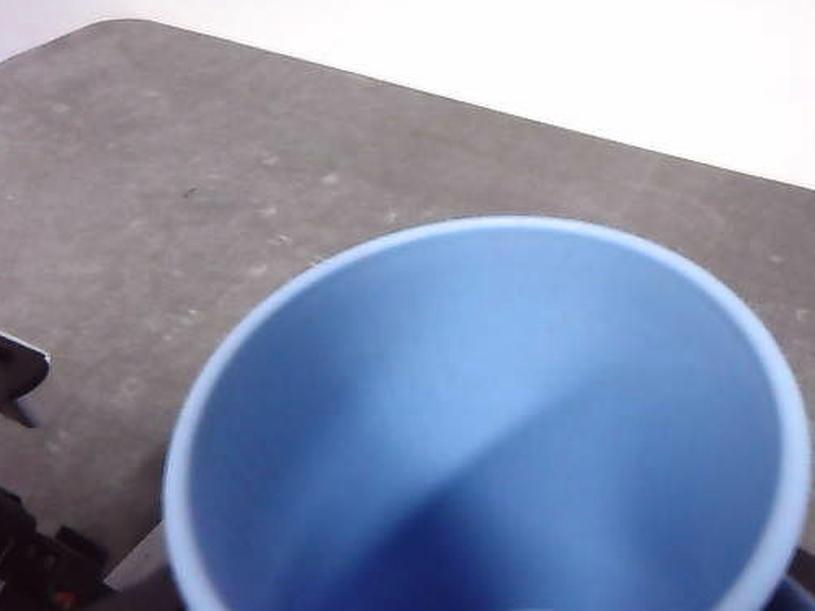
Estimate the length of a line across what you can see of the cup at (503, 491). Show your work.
Physical size ≈ 7.1 cm
Opposite edges: (165, 491), (807, 491)
Apparent size = 807 - 165 = 642 px
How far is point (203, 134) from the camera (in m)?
0.701
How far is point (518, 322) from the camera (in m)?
0.124
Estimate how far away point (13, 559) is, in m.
0.273
